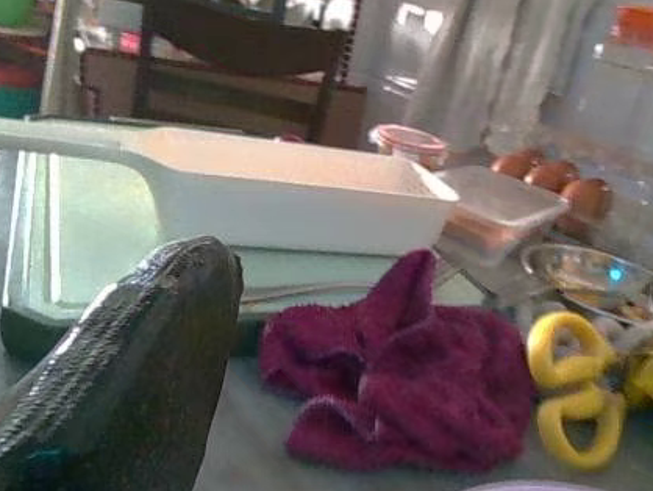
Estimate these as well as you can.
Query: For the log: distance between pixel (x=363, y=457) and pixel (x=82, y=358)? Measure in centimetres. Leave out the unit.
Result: 22.6
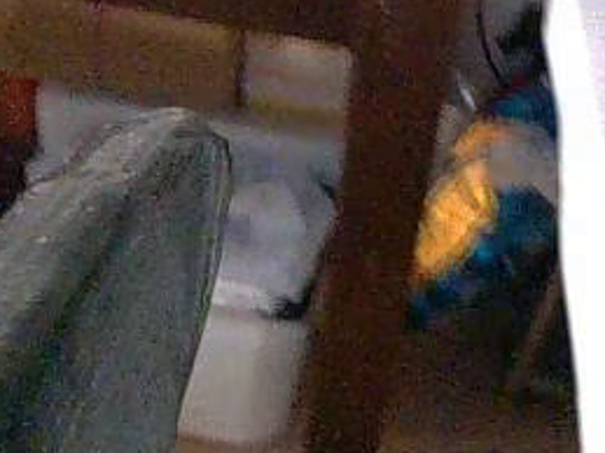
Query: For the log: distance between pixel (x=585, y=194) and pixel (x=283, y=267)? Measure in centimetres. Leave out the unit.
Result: 68.5
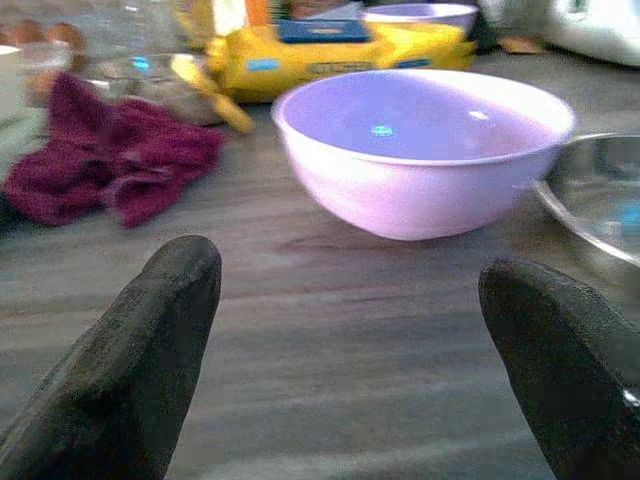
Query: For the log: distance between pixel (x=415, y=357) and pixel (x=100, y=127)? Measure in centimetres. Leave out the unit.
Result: 25.8
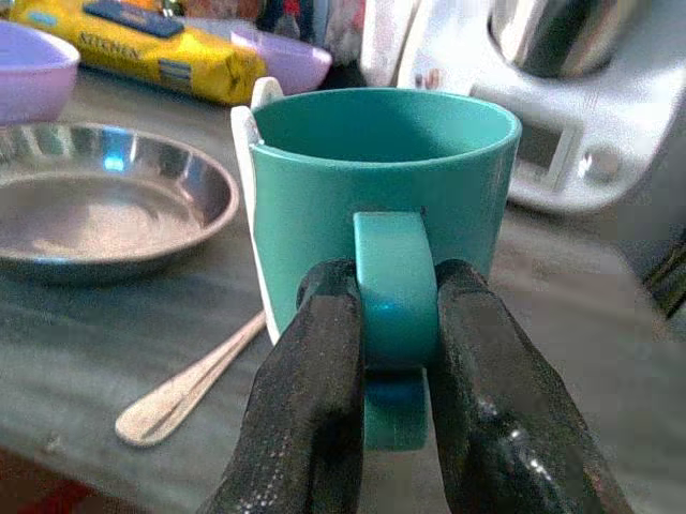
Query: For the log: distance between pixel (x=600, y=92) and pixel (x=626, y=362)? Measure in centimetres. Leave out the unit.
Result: 31.7
